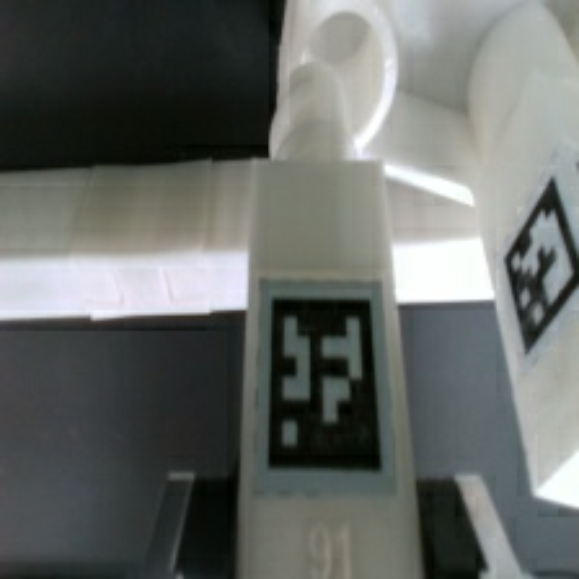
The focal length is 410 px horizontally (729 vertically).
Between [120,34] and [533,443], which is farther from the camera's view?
[120,34]

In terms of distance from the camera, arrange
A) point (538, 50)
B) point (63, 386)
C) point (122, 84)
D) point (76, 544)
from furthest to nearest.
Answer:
point (76, 544) → point (63, 386) → point (122, 84) → point (538, 50)

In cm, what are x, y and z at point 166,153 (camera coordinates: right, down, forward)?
(-5.3, -3.1, 17.1)

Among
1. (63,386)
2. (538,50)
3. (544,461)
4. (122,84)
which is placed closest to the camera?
(544,461)

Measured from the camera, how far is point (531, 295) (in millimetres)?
111

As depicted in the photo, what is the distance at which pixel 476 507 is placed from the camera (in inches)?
2.89

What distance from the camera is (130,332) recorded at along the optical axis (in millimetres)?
225

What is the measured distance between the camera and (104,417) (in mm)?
265

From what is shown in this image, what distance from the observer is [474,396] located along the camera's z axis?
0.248 m

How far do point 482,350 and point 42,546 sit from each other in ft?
1.217

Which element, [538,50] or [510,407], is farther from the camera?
[510,407]

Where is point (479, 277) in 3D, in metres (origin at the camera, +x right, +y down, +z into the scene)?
(0.070, -0.001, 0.155)

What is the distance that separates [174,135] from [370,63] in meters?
0.082

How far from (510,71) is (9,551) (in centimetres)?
44.2

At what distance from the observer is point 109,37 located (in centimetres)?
15.0

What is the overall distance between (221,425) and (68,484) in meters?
0.132

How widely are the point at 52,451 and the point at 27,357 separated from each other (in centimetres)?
6.5

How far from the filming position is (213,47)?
5.92 inches

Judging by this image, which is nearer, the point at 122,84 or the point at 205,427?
the point at 122,84

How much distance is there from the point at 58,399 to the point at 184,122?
0.518ft

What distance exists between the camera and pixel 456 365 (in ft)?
0.767

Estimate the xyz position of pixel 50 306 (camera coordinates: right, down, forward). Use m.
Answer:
(-0.100, 0.005, 0.168)

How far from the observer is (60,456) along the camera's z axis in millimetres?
289
